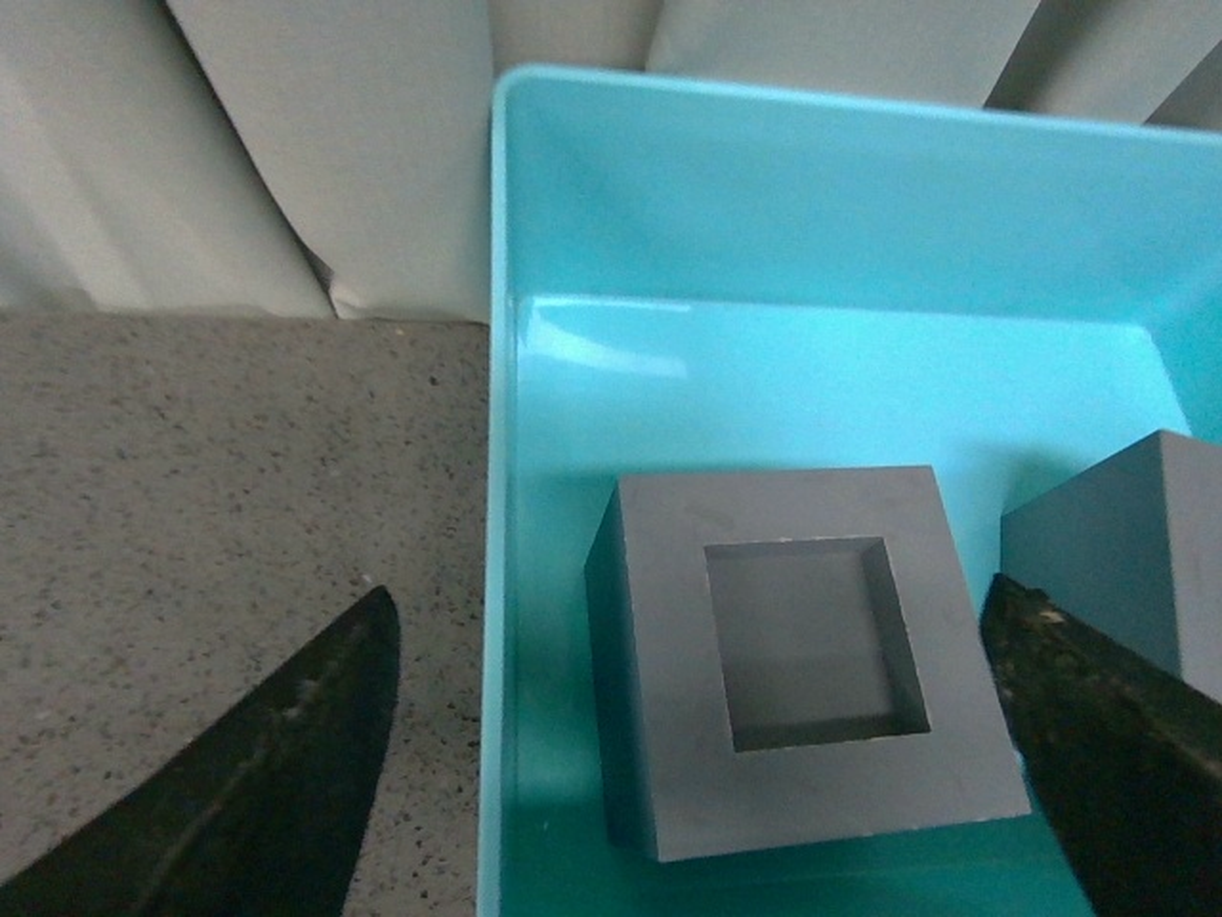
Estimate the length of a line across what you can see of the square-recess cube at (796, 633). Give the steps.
True size ≈ 8.7 cm
Edge pixels: (777, 472), (821, 840)
Size in the image = √((821 − 777)² + (840 − 472)²) = 371 px
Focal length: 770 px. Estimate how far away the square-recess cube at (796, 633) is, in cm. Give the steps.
Depth = focal length × true size ÷ size in the image = 770 × 8.7 ÷ 371 = 18.1 cm
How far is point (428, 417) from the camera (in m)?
0.284
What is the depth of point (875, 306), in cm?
33.0
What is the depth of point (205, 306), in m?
0.287
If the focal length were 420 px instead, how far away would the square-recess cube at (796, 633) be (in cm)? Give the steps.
Depth = focal length × true size ÷ size in the image = 420 × 8.7 ÷ 371 = 9.8 cm
